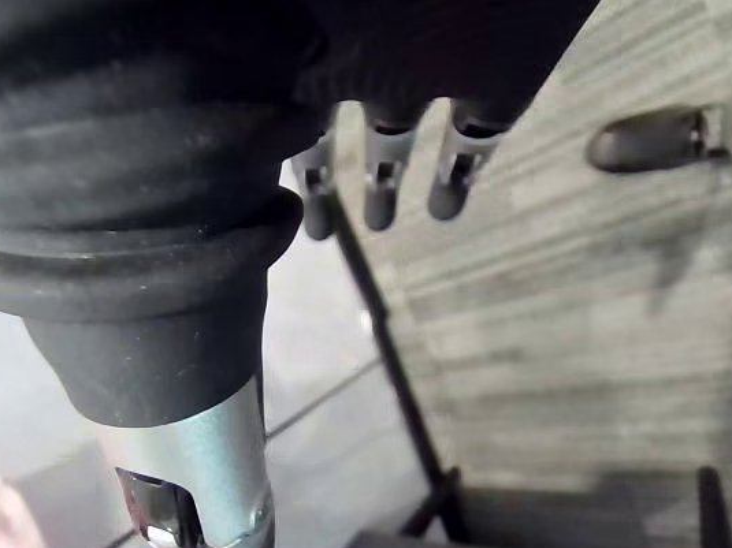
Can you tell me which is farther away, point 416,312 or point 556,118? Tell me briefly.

Looks like point 416,312.

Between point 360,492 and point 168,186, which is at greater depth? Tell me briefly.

Point 360,492 is the farther one.

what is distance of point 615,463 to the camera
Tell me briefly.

Depth: 58.9 cm.

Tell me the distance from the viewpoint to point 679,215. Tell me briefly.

Around 48.0 cm.

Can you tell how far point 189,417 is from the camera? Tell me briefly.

Maybe 6.0 cm.

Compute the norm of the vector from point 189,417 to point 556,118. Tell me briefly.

57.1 cm

